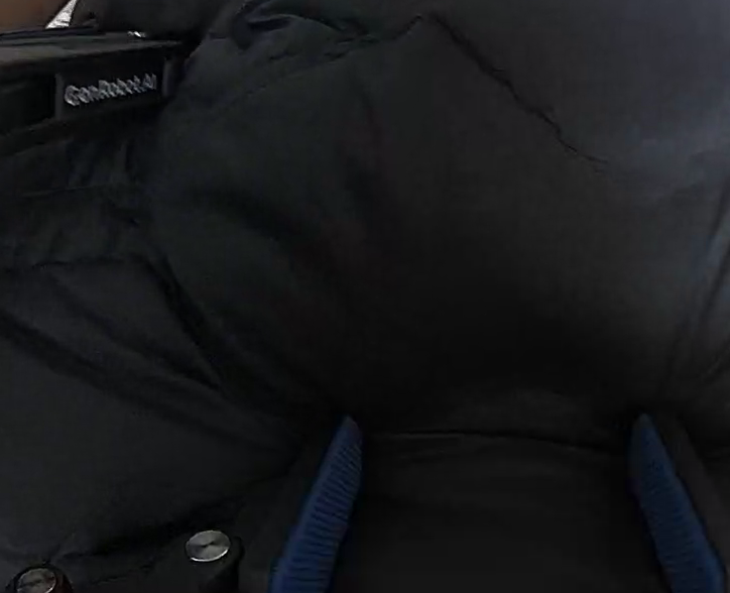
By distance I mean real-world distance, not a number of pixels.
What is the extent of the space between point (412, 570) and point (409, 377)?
0.111ft

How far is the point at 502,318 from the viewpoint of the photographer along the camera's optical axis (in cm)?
10.3

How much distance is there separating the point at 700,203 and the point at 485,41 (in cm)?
4.8

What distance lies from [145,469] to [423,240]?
0.226 feet

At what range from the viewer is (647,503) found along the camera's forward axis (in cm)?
9.2

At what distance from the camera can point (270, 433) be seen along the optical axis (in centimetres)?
11.7

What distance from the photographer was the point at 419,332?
108mm

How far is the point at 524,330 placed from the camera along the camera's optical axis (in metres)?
0.102

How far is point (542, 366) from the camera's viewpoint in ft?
0.339

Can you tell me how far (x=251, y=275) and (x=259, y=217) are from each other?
11mm

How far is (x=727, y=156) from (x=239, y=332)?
95mm

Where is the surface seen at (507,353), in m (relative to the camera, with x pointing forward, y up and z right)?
(0.105, -0.010, 0.024)

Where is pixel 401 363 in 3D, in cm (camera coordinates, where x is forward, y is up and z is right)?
(11.0, -1.2, 0.6)

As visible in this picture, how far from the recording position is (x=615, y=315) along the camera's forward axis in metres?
0.096

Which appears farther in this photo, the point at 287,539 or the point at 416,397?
the point at 416,397

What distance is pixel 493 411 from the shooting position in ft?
0.356

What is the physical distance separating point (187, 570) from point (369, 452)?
0.050 m

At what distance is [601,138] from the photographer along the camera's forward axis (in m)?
0.099

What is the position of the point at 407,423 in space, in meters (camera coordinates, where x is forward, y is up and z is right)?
(0.113, -0.023, 0.007)
